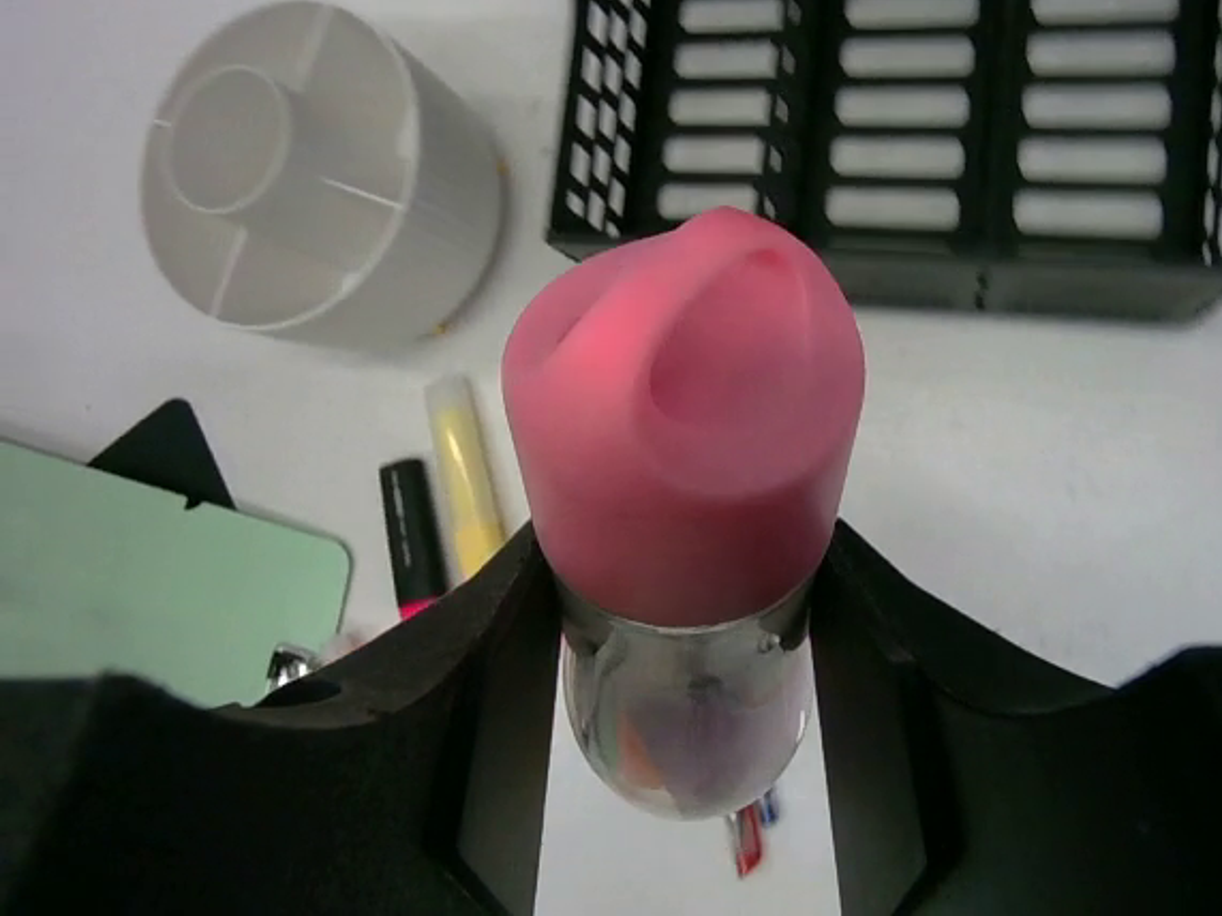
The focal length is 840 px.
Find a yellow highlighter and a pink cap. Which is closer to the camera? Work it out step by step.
Yellow highlighter: pixel (463, 471), depth ≈ 41.1 cm
Pink cap: pixel (688, 369), depth ≈ 9.5 cm
Comparison: 9.5 < 41.1
Closer to the camera: pink cap
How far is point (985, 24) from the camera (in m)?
0.374
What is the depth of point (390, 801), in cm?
6.1
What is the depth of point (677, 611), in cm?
11.0
